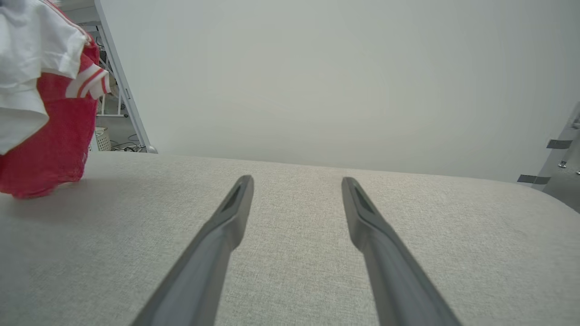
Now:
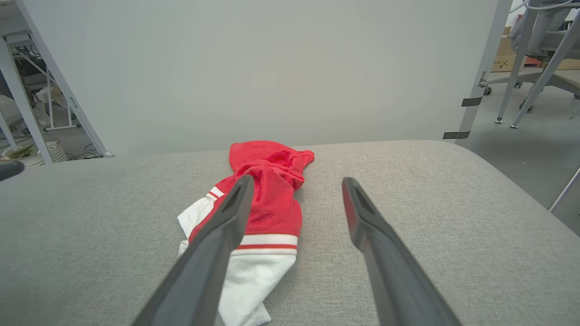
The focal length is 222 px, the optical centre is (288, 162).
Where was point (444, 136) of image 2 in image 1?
[519, 179]
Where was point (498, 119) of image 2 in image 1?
[562, 163]
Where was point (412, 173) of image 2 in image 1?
[509, 226]
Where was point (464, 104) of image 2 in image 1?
[550, 145]
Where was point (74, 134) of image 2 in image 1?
[121, 123]
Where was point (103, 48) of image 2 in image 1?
[165, 45]
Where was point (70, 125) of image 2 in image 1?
[119, 114]
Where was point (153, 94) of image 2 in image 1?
[205, 95]
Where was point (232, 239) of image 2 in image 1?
on the gripper
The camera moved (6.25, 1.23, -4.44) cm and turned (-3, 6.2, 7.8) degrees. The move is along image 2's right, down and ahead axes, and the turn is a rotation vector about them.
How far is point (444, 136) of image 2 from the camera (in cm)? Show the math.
Same point in image 1: (519, 179)
Lens distortion: too large to triangulate
Depth by eye ≈ 60.7 cm
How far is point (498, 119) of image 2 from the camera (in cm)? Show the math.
Same point in image 1: (562, 163)
Lens distortion: too large to triangulate
Depth by eye ≈ 137.3 cm
